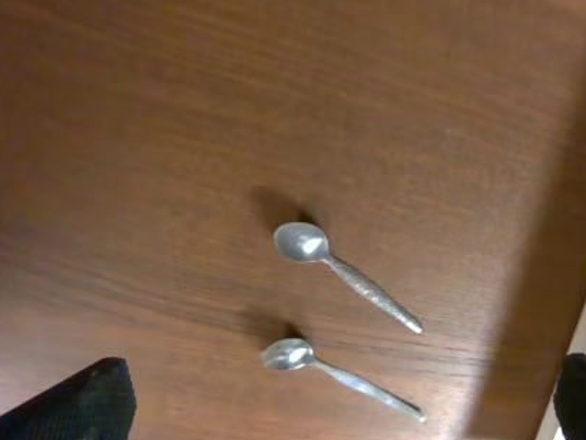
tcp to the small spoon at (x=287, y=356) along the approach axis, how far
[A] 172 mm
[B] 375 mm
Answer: [A]
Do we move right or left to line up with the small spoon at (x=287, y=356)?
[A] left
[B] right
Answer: [A]
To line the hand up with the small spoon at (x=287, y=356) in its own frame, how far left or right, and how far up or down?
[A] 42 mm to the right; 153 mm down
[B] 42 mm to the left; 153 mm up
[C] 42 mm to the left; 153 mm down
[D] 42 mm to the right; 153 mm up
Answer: [C]
